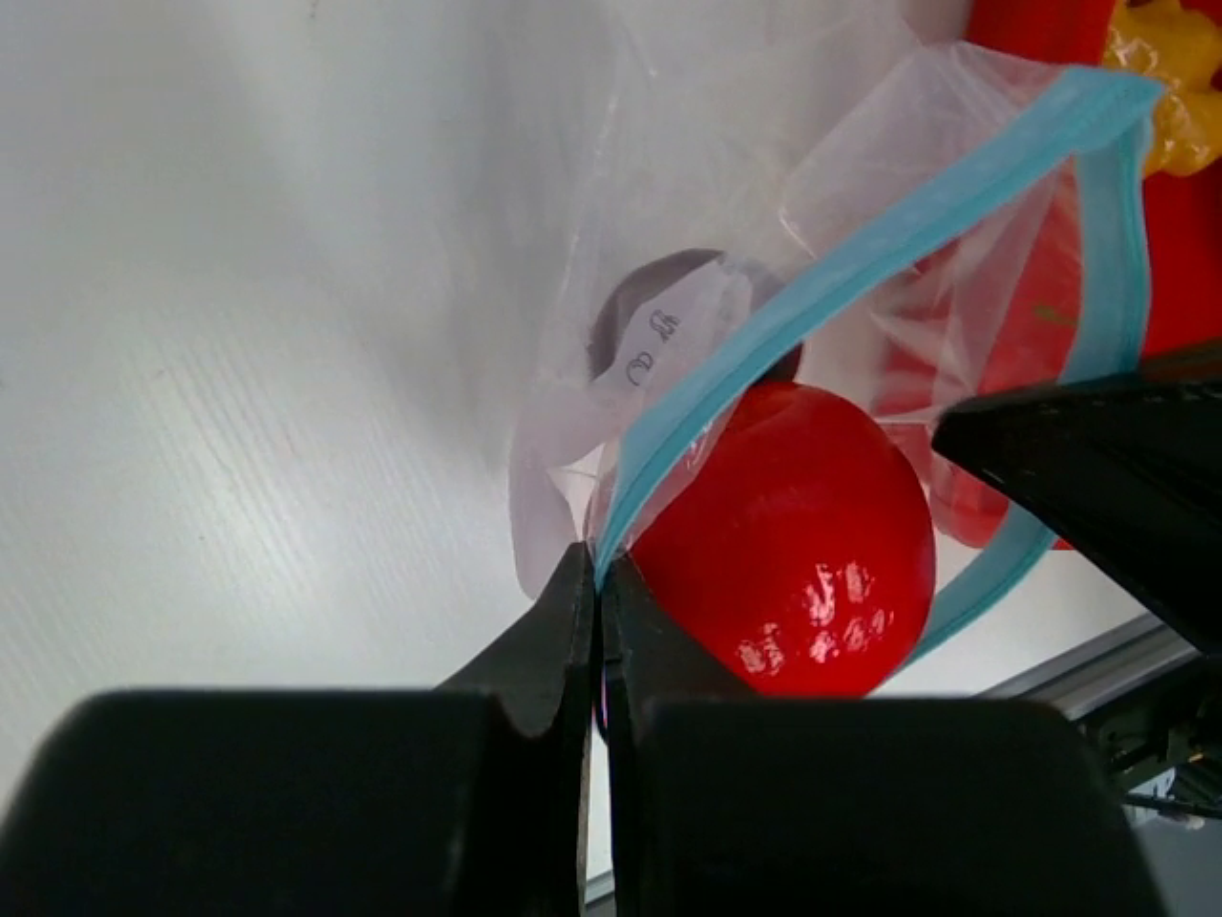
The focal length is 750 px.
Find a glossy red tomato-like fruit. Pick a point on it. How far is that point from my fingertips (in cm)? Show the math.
Where the fingertips would meet: at (604, 562), depth ≈ 14.9 cm
Glossy red tomato-like fruit: at (791, 558), depth ≈ 14.7 cm
Ahead = object depth − fingertip depth = 14.7 − 14.9 = -0.2 cm
Right of the fingertips ≈ 3.7 cm
Down from the fingertips ≈ -0.1 cm
Total distance = √(ahead² + right² + down²) = √((-0.2)² + 3.7² + (-0.1)²) = 3.7 cm
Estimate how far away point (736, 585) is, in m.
0.146
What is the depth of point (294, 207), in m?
0.248
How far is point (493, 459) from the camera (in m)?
0.295
